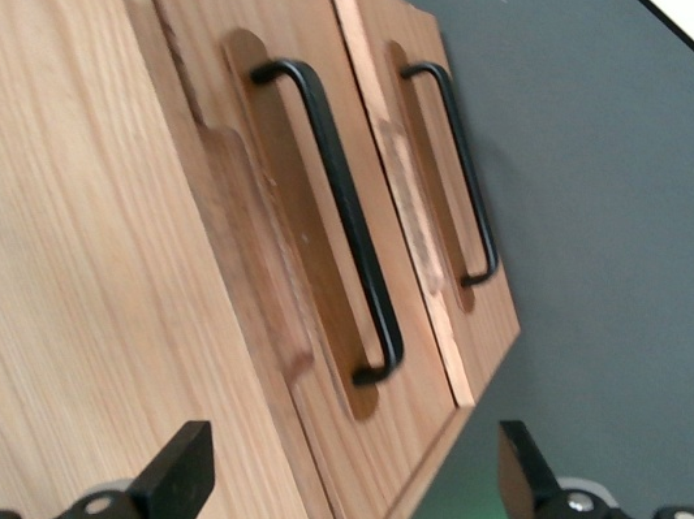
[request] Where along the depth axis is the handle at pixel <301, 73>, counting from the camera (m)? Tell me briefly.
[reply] Depth: 0.229 meters.
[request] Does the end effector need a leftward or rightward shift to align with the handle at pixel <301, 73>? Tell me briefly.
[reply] Confirmed: left.
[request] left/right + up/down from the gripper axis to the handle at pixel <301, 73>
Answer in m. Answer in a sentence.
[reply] The gripper should go 0.027 meters left and 0.128 meters up.
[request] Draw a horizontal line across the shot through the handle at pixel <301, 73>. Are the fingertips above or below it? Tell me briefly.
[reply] The fingertips appear below the handle at pixel <301, 73> in the shot.
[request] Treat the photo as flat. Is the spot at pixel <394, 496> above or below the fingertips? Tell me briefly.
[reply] In the photo, the spot at pixel <394, 496> is below the fingertips.
